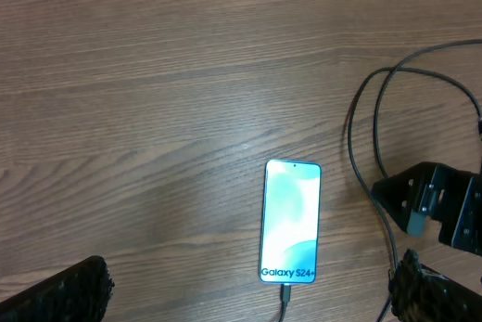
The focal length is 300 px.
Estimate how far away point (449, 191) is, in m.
0.265
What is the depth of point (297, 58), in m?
0.422
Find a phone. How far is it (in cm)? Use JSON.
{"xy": [294, 176], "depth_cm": 40.0}
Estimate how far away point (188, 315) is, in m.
0.373
